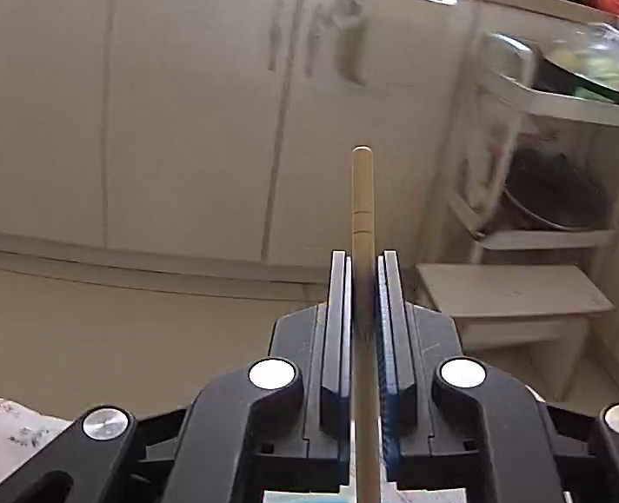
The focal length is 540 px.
Who is nearer to the camera, the spot at pixel 5,124 or the spot at pixel 217,250? Tell me briefly.

It's the spot at pixel 5,124.

What's the range from the camera to the spot at pixel 401,19? Use m. Tell me briefly.

The depth is 0.861 m.

From where this photo was taken, how far away is the spot at pixel 249,147? Use m. Tell me briefly.

The spot at pixel 249,147 sits about 1.107 m away.

So how far away from us is the spot at pixel 222,274 in this picture? Use m. Tell me briefly.

The depth is 1.287 m.

distance from camera to the spot at pixel 206,316? Use m. Tell me briefly.

The camera is 1.200 m from the spot at pixel 206,316.

what's the real distance the spot at pixel 222,274 to the spot at pixel 5,124
Use m. Tell me briefly.

Roughly 0.613 m in a straight line.

How distant is the spot at pixel 249,147 from the spot at pixel 217,250? Use m. Tell me briefly.

Just about 0.274 m.

